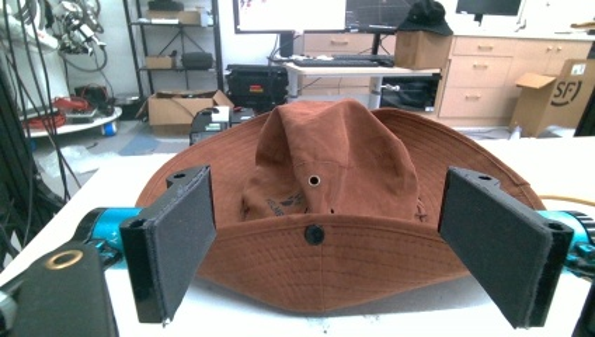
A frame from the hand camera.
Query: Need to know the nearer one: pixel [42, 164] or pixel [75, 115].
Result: pixel [42, 164]
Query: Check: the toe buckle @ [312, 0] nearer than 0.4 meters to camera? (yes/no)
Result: I can't find the toe buckle in this picture.
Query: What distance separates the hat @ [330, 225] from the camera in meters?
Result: ~0.18 meters
